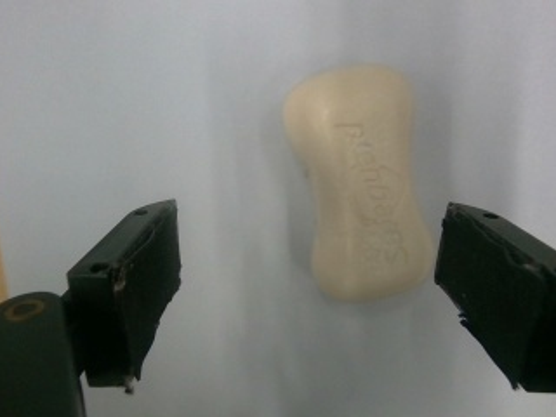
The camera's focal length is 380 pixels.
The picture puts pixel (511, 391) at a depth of 20 cm.
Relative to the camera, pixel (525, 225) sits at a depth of 19 cm.
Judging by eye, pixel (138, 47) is 15 cm from the camera.
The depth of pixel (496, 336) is 8 cm.
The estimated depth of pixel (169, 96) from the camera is 16 cm.
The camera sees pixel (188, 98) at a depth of 16 cm.
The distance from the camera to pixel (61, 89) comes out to 15 cm.
